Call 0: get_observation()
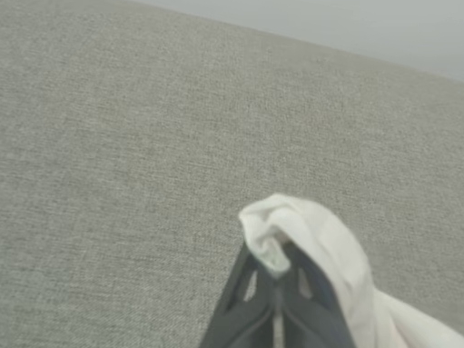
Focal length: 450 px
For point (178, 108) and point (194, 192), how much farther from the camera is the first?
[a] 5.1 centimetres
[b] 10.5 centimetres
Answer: a
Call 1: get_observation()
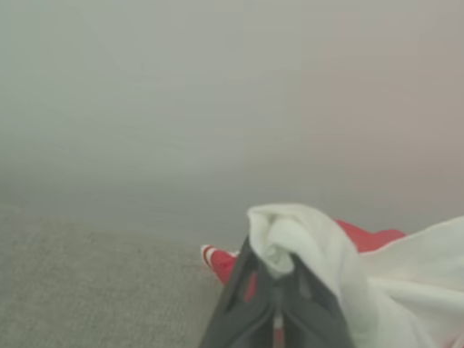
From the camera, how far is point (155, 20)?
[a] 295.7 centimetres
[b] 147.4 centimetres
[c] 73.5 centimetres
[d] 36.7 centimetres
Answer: d
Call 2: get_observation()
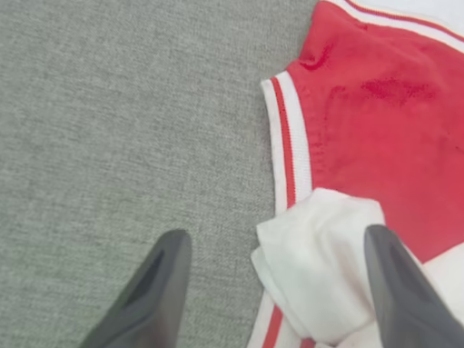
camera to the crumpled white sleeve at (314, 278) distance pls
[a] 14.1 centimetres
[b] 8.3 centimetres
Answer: a
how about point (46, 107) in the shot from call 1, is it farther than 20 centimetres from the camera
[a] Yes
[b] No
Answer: a
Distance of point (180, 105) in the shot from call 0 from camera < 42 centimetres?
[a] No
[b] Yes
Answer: b
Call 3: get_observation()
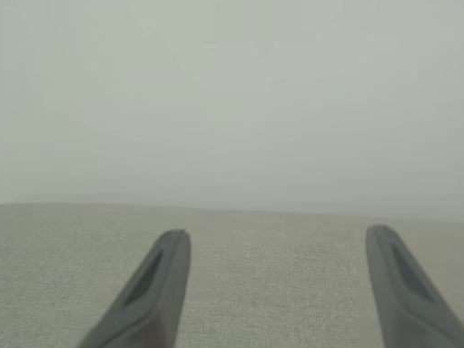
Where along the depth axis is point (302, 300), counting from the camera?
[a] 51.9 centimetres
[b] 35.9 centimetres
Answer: b
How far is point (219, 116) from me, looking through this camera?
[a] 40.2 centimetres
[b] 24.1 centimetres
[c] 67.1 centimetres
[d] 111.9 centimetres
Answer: c
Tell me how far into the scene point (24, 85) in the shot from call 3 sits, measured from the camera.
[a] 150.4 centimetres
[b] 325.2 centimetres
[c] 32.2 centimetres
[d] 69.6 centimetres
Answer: d
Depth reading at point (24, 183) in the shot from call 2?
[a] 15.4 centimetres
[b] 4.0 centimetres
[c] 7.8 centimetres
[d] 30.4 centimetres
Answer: a
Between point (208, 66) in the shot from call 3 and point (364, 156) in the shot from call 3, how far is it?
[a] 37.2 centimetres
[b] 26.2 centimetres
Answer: b
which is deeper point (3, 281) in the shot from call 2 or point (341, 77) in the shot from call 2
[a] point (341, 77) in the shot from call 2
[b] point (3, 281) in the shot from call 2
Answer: a
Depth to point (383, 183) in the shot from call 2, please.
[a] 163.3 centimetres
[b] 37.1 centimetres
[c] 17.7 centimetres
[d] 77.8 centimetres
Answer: c
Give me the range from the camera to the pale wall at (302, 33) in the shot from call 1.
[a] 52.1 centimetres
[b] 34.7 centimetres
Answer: b
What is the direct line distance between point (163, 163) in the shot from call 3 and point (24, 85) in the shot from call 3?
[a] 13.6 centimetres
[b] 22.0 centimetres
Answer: b
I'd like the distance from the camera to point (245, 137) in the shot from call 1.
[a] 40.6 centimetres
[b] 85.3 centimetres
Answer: a
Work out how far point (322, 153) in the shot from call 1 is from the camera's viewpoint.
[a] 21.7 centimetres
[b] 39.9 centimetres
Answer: b
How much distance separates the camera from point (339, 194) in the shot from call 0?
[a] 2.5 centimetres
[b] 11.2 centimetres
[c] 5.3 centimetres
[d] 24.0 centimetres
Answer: d
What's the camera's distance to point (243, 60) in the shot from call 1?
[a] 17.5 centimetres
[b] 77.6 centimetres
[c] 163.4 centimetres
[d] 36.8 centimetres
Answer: d
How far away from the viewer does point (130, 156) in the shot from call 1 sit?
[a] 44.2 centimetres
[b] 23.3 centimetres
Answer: a
